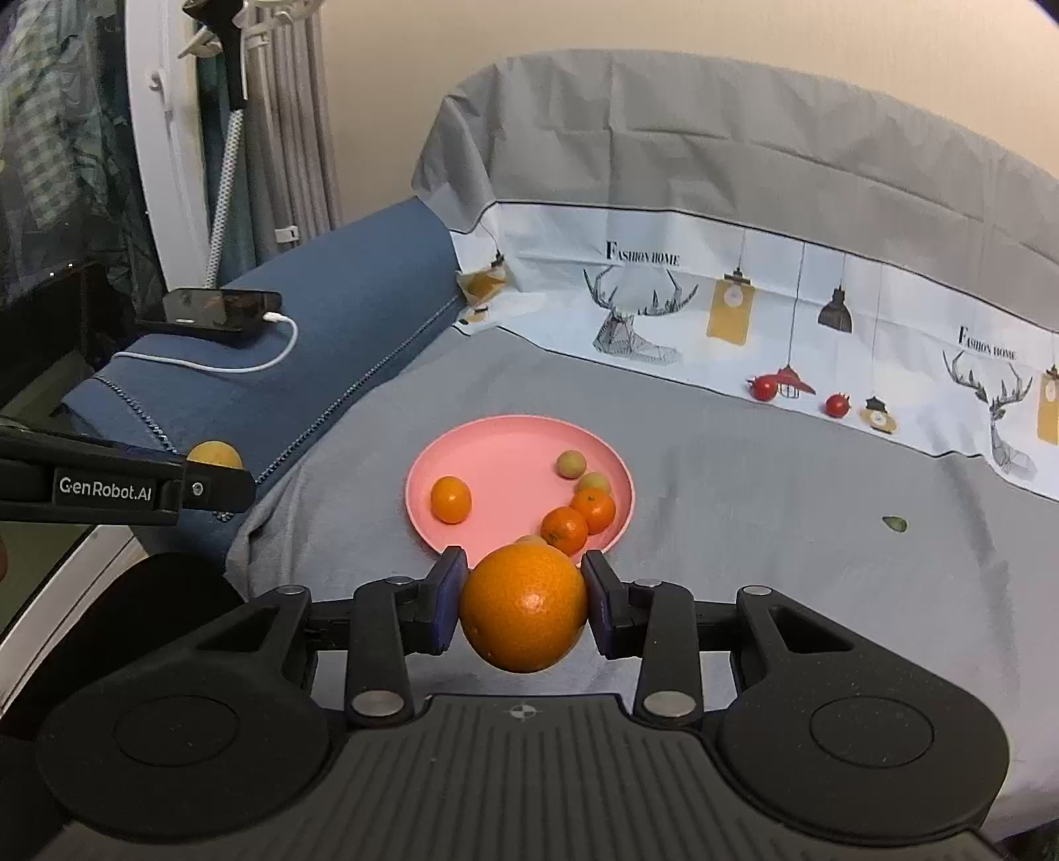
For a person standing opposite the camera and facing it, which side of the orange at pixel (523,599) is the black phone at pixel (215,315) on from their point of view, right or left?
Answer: Right.
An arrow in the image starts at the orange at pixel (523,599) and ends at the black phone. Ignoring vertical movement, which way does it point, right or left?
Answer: Left.
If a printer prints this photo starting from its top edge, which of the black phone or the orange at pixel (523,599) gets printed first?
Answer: The black phone.
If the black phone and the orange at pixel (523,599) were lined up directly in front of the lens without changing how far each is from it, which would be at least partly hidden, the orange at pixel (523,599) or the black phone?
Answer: The black phone.
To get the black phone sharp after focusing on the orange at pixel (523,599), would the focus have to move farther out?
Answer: Yes.
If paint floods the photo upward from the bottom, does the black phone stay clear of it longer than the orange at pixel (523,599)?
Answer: Yes.
